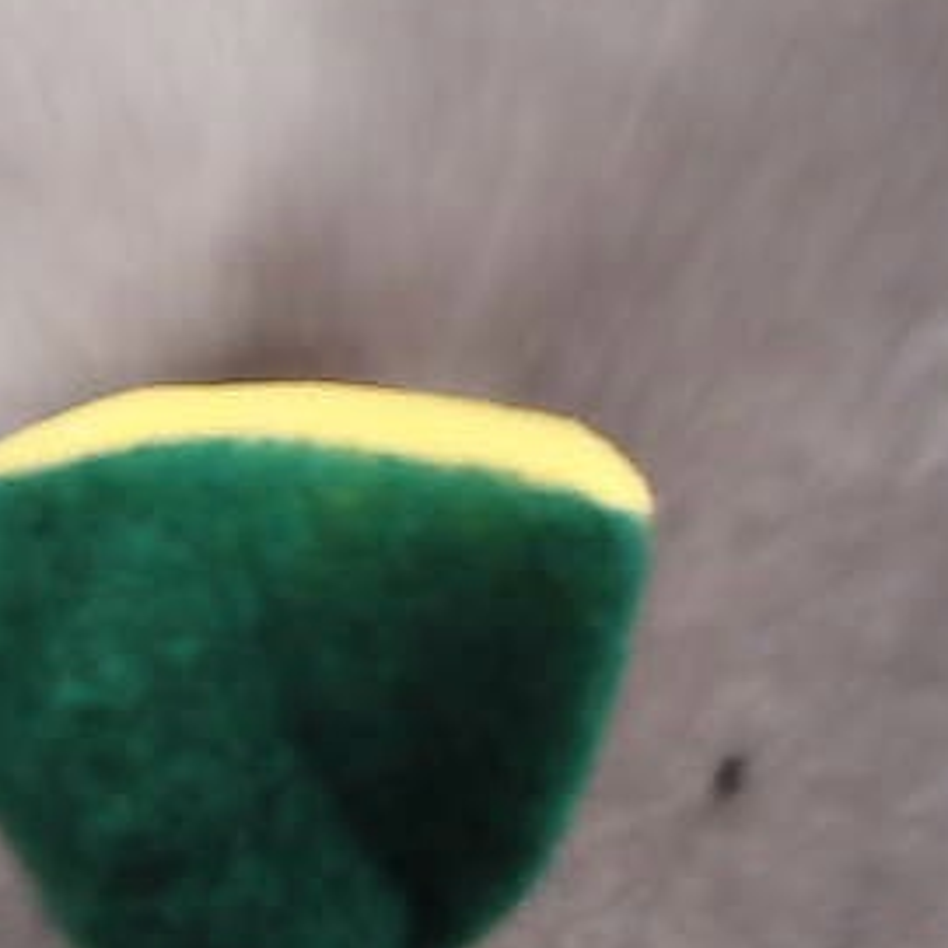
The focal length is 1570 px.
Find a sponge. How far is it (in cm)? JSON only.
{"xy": [260, 655], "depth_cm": 10.1}
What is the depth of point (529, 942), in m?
0.143
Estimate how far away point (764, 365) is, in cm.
14.5
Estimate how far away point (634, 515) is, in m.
0.115
